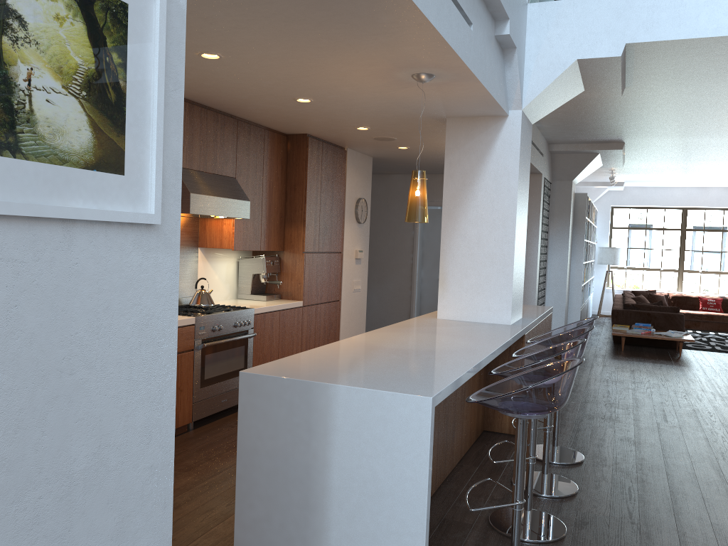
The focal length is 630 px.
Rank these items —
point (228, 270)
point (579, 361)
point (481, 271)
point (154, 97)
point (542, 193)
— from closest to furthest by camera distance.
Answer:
point (154, 97), point (579, 361), point (481, 271), point (228, 270), point (542, 193)

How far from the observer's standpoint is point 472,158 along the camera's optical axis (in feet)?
16.6

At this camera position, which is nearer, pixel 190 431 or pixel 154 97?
pixel 154 97

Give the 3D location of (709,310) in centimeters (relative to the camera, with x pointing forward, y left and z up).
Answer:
(1284, -704, -76)

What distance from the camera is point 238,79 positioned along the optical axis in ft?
13.7

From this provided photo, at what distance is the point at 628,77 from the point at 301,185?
122 inches

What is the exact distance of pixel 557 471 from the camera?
4175mm

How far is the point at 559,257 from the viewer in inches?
386

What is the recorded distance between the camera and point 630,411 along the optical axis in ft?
19.1

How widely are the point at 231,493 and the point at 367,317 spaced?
615 centimetres

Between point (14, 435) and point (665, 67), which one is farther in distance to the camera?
point (665, 67)

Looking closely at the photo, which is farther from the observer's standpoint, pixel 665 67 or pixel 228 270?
pixel 228 270

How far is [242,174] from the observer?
218 inches

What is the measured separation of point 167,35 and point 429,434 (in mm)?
1781

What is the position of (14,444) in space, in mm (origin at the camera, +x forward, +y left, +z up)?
(1021, 566, -278)

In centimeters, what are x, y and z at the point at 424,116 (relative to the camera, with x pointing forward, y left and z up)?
(509, -49, 127)

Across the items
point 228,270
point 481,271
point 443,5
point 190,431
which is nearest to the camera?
point 443,5

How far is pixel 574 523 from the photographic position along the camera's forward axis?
3390 mm

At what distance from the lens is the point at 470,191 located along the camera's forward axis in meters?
5.07

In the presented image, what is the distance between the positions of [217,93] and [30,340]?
386 cm

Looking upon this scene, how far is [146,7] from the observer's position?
4.02 feet

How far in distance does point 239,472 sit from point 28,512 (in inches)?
73.5

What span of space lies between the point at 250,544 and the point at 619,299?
36.0 ft
